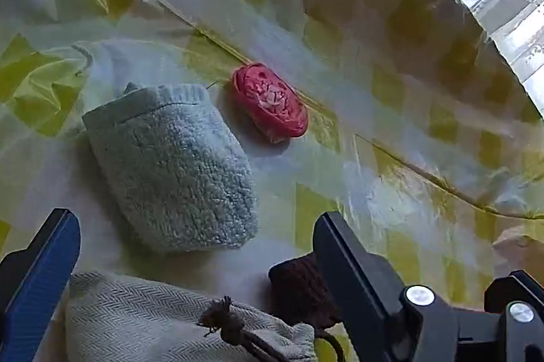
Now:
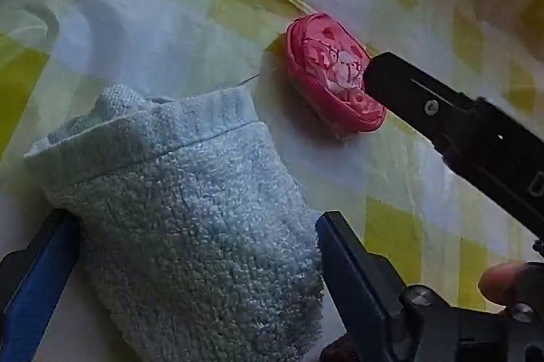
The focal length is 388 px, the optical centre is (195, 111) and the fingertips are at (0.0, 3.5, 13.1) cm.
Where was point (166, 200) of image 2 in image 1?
[165, 127]
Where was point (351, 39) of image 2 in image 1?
[278, 79]
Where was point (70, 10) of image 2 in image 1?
[98, 52]
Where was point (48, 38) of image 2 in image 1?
[87, 66]
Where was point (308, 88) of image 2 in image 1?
[248, 106]
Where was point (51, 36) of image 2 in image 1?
[89, 65]
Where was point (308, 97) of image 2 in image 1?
[248, 112]
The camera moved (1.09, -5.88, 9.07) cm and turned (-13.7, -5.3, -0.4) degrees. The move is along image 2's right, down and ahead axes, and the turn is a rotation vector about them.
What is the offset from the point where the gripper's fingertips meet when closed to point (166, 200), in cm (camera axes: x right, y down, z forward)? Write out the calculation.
Match in image 1: (165, 127)
Lens distortion: small
Without the rotation = (165, 127) rotated by (13.7, 5.3, 0.4) degrees = (201, 33)
Parallax in y = 33 - 200 = -167 px
Pixels from centre = 33 - 111 = -78 px
Depth = (focal length * move down - pixels from centre * move ahead) / parallax = (388 * (-5.88) - (-78) * 9.07) / (-167) = (-2281.44 - (-707.46)) / (-167) = -1573.98 / (-167) = 9.4 cm
Right of the camera = (x - centre x) * depth / focal length = (166 - 195) * 9.4 / 388 = -0.7 cm
Down from the camera = (y - centre y) * depth / focal length = (200 - 111) * 9.4 / 388 = 2.2 cm
Offset = (right, down, depth) - fingertips = (-0.7, 2.2, 9.4) - (0.0, 3.5, 13.1) = (-0.7, -1.3, -3.7) cm
Is that point where the fingertips would close? no
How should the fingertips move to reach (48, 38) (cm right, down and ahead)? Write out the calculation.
Match in image 1: (87, 66)
Lens distortion: small
Without the rotation = (87, 66) rotated by (13.7, 5.3, 0.4) degrees = (120, -31)
Parallax in x = 120 - 48 = 72 px
Pixels from centre = 120 - 195 = -75 px
Depth = (focal length * move right - pixels from centre * move ahead) / parallax = (388 * 1.09 - (-75) * 9.07) / 72 = (422.92 - (-680.25)) / 72 = 1103.17 / 72 = 15.3 cm
Right of the camera ≈ -6.2 cm
Down from the camera ≈ -3.1 cm
Offset = (right, down, depth) - fingertips = (-6.2, -3.1, 15.3) - (0.0, 3.5, 13.1) = (-6.2, -6.6, 2.2) cm
Is that point where the fingertips would close? no
